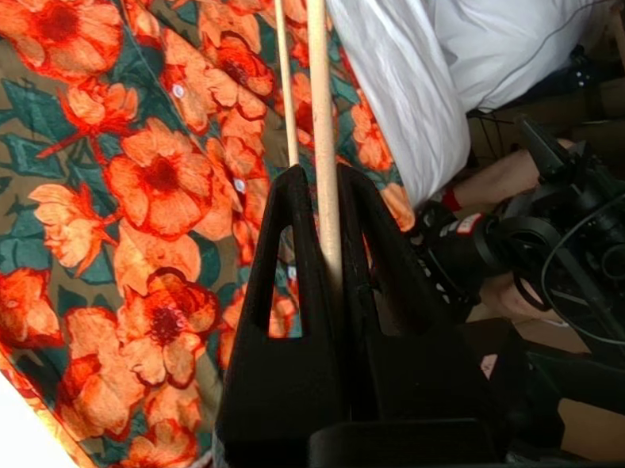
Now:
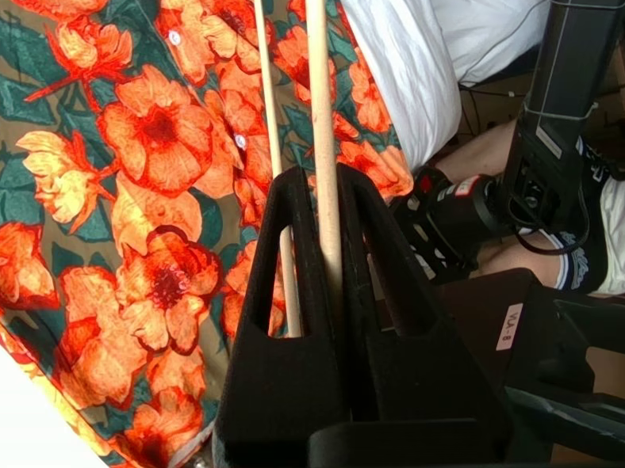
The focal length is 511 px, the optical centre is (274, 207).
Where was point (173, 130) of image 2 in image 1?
[174, 177]
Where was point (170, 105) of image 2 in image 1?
[173, 154]
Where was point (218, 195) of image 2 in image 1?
[217, 238]
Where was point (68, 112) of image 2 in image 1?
[76, 165]
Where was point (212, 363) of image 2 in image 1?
[208, 396]
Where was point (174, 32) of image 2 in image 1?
[177, 86]
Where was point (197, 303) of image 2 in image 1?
[194, 340]
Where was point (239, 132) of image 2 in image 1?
[238, 177]
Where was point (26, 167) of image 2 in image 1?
[37, 217]
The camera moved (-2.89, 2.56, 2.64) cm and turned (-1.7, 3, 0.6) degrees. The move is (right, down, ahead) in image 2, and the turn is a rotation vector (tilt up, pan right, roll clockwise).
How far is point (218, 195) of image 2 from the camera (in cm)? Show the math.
Same point in image 1: (217, 238)
Lens distortion: small
With the camera's turn undone = (217, 238) rotated by (1.7, -3, -0.6) degrees = (190, 224)
Disparity in y = 224 - 195 = 29 px
Pixels from centre = 224 - 207 = 17 px
Depth = (focal length * move down - pixels from centre * move ahead) / disparity = (511 * 2.56 - 17 * 2.64) / 29 = (1308.16 - 44.88) / 29 = 1263.28 / 29 = 43.6 cm
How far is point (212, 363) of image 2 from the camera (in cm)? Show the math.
Same point in image 1: (208, 396)
Lens distortion: small
With the camera's turn undone = (208, 396) rotated by (1.7, -3, -0.6) degrees = (183, 381)
Disparity in x = 183 - 212 = -29 px
Pixels from centre = 183 - 274 = -91 px
Depth = (focal length * move right - pixels from centre * move ahead) / disparity = (511 * (-2.89) - (-91) * 2.64) / (-29) = (-1476.79 - (-240.24)) / (-29) = -1236.55 / (-29) = 42.6 cm
